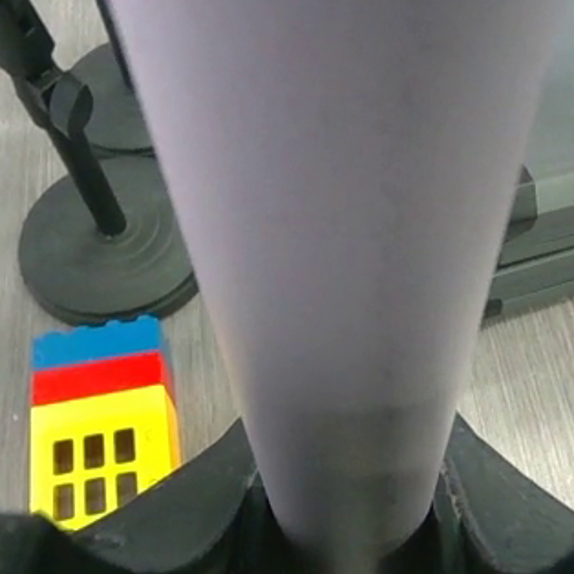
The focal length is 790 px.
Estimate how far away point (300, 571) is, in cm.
10.8
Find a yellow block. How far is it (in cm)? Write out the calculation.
Pixel: (106, 435)
Edge pixels: (31, 472), (178, 446)
Size in the image = sqrt((178 - 31)**2 + (472 - 446)**2) = 149 px
True size ~ 6.8 cm
Distance from the camera = focal length * true size / size in the image = 790 * 6.8 / 149 = 36.1 cm
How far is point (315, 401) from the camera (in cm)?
6.7
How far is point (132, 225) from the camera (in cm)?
45.3
